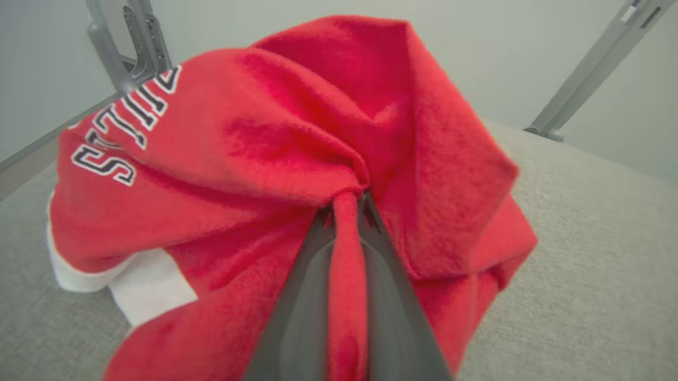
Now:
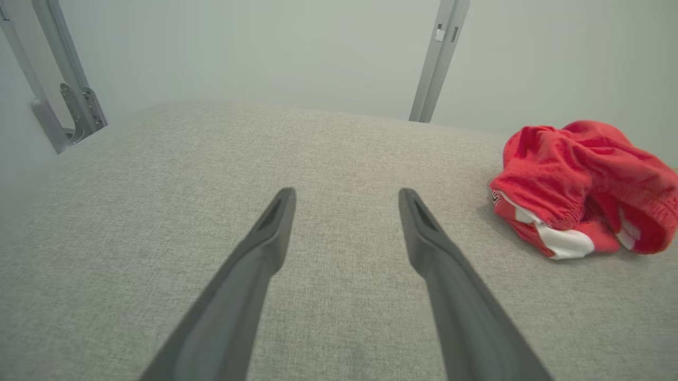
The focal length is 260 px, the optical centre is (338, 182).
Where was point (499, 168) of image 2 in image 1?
out of view
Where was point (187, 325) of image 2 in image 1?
on the gripper
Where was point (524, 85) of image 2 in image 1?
out of view
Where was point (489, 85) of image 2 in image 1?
[666, 100]
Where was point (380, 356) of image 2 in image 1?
out of view
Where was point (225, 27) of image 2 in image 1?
out of view
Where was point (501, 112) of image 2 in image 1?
[663, 139]
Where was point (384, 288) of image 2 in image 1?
out of view
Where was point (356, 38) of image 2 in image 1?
out of view
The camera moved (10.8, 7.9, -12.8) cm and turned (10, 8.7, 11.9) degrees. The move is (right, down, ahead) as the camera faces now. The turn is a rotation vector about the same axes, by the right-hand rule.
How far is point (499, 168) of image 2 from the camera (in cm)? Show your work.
Match in image 1: out of view, so can't triangulate
Estimated depth ≈ 33.5 cm
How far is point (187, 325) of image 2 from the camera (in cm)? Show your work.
Match in image 1: it moves with the camera, so can't triangulate
Estimated depth ≈ 5.7 cm
